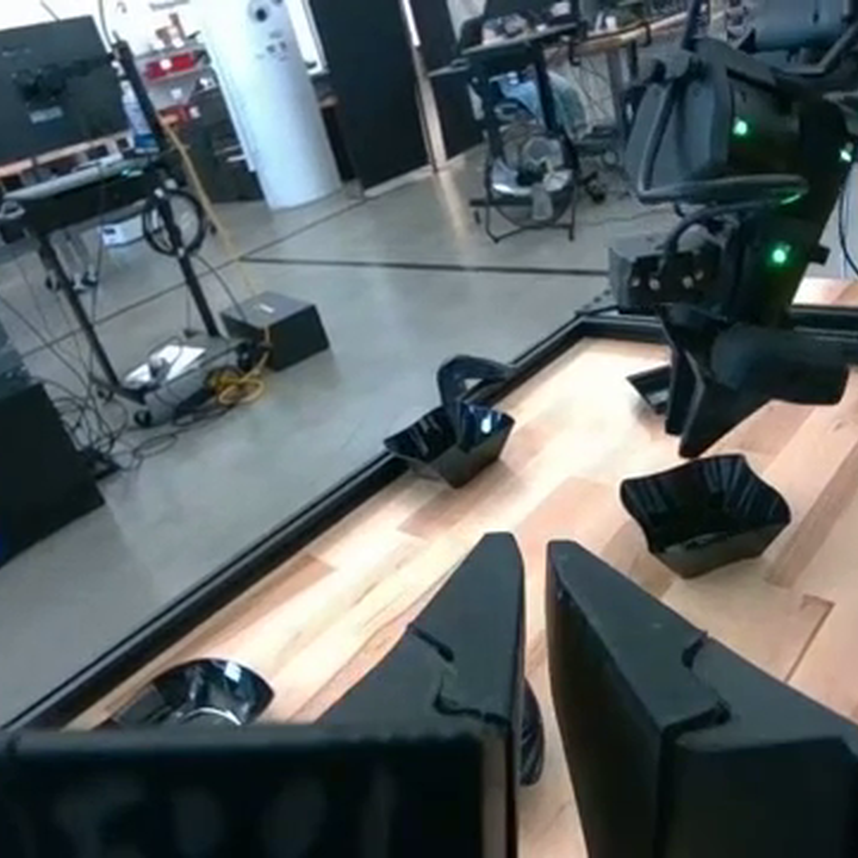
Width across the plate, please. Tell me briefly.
Probably around 3.3 inches.
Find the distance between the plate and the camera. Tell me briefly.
Its depth is about 19.5 inches.
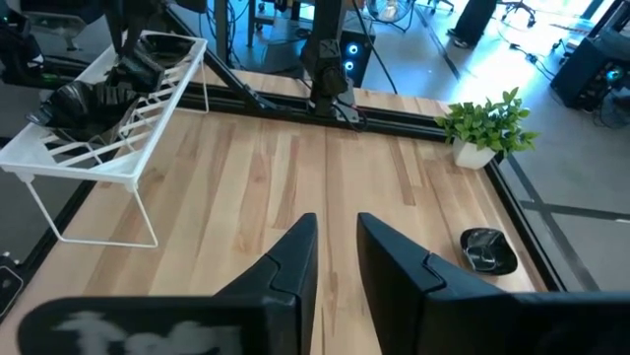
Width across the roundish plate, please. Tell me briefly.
Probably around 3.3 inches.
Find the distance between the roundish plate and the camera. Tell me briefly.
Its depth is about 20.3 inches.
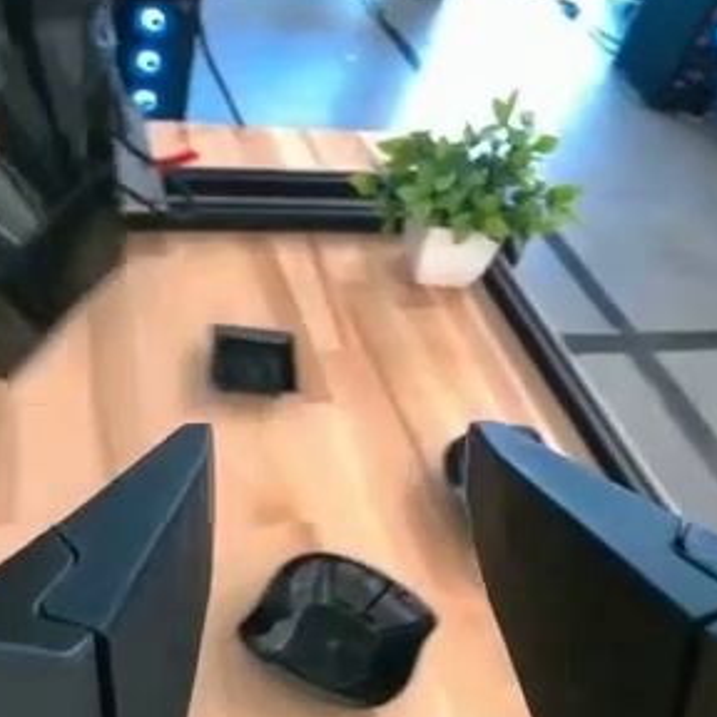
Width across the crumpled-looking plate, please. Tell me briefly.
Probably around 3.5 inches.
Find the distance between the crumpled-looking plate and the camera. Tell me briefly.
Its depth is about 17.5 inches.
